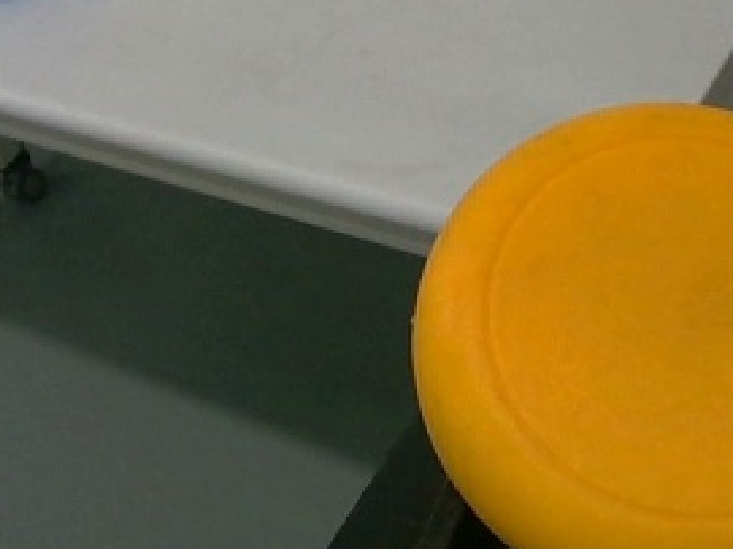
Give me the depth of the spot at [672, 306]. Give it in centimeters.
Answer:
approximately 7.3 cm
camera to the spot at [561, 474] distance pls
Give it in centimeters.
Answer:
approximately 6.8 cm
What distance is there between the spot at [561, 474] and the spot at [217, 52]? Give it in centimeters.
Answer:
approximately 77.2 cm
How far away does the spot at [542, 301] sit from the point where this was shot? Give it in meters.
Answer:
approximately 0.074 m
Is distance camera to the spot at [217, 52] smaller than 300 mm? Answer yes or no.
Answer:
no
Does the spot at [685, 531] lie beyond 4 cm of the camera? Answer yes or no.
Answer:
yes
